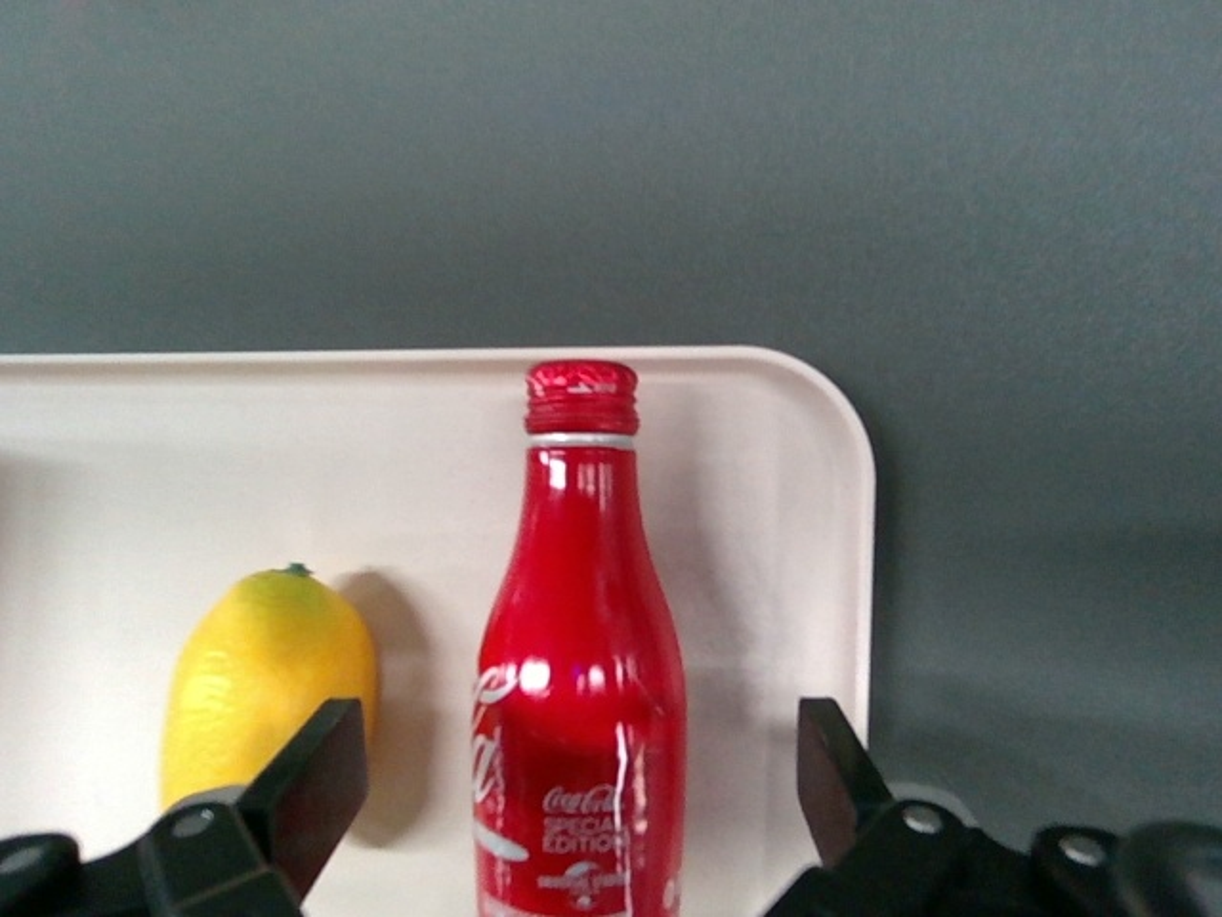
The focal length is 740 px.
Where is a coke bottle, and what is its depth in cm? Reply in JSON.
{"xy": [577, 669], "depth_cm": 15.8}
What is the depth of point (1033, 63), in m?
0.20
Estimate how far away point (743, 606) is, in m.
0.20
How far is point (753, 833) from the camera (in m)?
0.20
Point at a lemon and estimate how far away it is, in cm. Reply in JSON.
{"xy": [264, 677], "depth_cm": 17.6}
